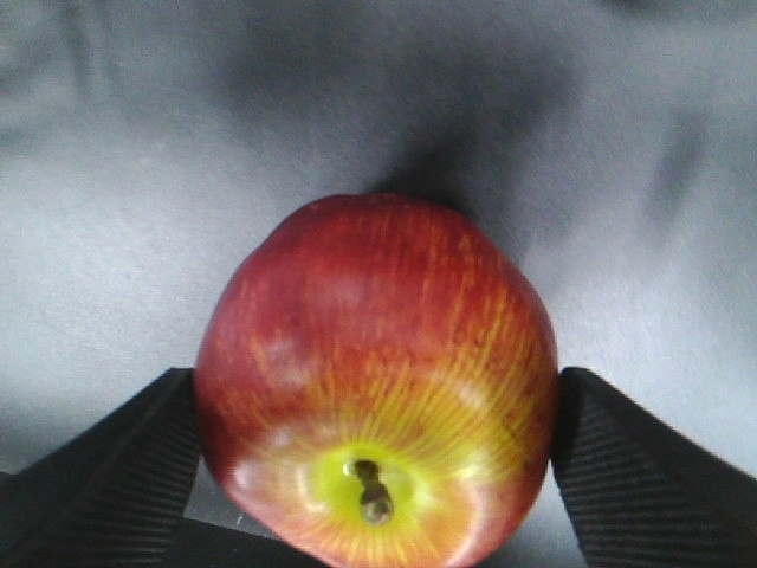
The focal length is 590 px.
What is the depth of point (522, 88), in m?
0.14
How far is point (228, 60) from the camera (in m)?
0.15
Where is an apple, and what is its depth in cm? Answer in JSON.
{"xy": [376, 367], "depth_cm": 9.5}
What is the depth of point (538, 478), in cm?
10.9
